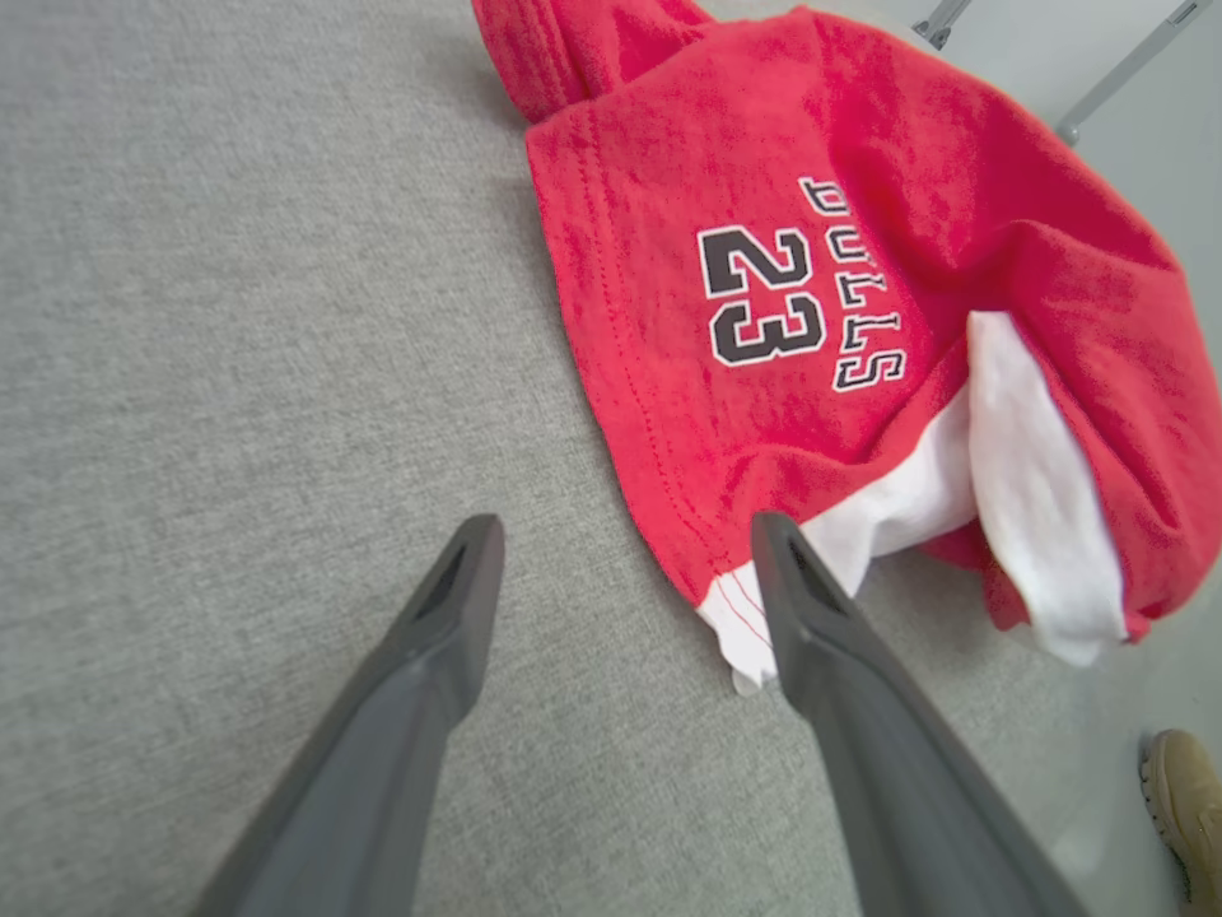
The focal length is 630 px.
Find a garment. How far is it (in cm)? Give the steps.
Location: (877, 303)
Endpoints: (585, 387), (1146, 226)
Apparent size = sqrt((1146 - 585)^2 + (387 - 226)^2) = 584 px
Actual size ≈ 15.6 cm
Distance from the camera = focal length * actual size / apparent size = 630 * 15.6 / 584 = 16.8 cm
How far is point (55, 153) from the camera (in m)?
0.128
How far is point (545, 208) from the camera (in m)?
0.159
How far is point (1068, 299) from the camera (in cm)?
15.9
